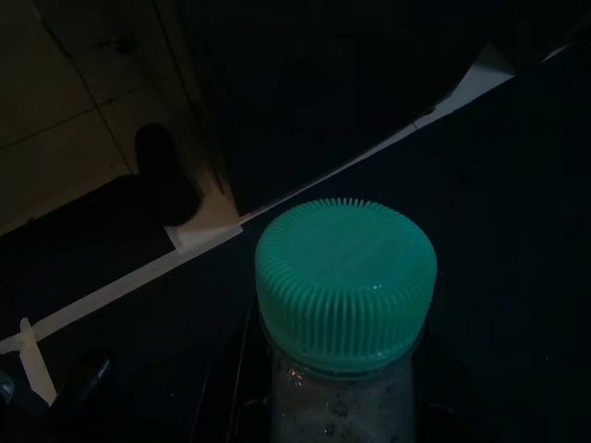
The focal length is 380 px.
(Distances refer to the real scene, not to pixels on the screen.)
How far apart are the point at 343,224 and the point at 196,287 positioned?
0.51 meters

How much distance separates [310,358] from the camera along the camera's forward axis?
6.3 cm

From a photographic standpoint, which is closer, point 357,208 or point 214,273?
point 357,208

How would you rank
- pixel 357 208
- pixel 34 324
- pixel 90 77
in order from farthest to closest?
pixel 90 77, pixel 34 324, pixel 357 208

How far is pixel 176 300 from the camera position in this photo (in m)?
0.54

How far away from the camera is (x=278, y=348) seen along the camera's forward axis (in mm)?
67

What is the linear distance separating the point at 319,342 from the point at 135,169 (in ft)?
2.01

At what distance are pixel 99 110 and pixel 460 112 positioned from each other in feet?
2.06

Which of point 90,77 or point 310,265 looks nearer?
point 310,265

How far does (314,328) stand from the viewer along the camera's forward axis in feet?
0.20

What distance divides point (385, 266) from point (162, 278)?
533mm

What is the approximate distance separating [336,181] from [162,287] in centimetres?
31.0

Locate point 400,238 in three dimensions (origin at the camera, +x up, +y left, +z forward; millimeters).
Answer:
(-4, -20, 70)

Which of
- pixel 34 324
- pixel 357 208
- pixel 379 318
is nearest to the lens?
pixel 379 318

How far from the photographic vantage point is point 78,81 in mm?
649

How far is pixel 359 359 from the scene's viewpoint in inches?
2.45

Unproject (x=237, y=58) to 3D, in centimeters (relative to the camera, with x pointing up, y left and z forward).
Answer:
(11.2, 4.1, 26.5)

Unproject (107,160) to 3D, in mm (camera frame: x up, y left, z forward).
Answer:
(92, 305, 608)

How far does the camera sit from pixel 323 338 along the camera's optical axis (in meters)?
0.06

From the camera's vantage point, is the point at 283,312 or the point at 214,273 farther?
the point at 214,273

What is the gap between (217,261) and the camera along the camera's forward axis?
55.9 centimetres

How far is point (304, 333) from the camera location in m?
0.06
